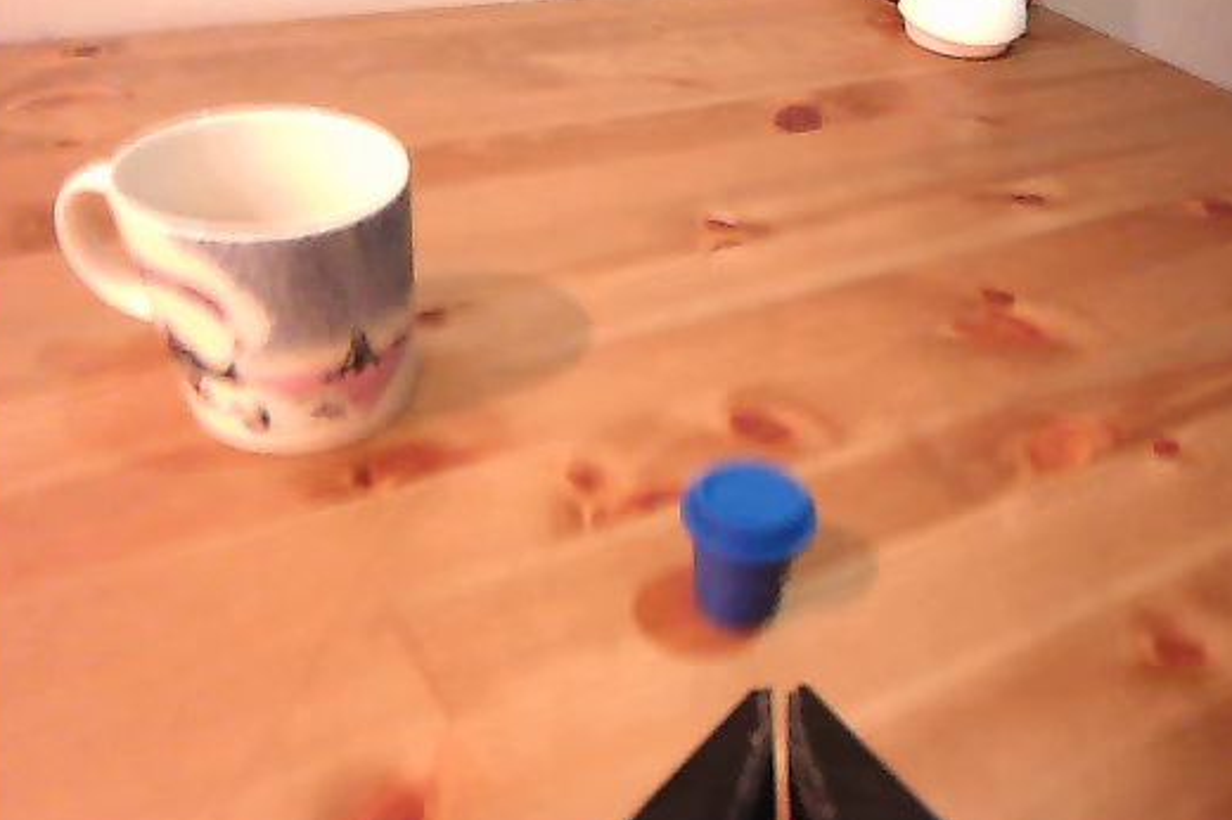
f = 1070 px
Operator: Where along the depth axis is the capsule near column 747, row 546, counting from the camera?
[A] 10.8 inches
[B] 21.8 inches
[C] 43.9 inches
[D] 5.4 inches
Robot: [A]
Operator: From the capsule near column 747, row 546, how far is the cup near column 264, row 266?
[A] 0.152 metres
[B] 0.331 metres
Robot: [A]
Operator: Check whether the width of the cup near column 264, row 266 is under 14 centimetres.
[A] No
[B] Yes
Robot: [B]
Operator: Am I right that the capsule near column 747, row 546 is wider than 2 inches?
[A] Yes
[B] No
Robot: [B]
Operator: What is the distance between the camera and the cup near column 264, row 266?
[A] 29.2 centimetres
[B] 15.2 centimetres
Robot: [A]
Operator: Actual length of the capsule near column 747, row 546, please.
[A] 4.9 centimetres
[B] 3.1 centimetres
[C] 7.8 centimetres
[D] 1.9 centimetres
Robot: [A]
